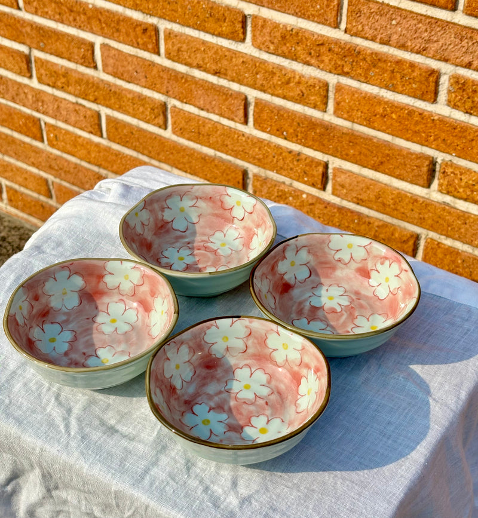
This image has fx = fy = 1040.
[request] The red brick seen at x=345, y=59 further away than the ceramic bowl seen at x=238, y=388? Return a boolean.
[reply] True
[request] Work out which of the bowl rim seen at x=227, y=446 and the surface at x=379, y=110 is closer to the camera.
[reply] The closer one is the bowl rim seen at x=227, y=446.
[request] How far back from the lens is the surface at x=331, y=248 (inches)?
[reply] The depth is 37.1 inches.
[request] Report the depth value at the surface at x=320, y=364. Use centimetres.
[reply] About 81.0 centimetres from the camera.
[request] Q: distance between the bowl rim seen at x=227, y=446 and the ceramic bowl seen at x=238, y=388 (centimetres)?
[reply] Straight line: 10.2 centimetres.
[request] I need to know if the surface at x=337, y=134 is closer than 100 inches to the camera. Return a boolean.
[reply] True
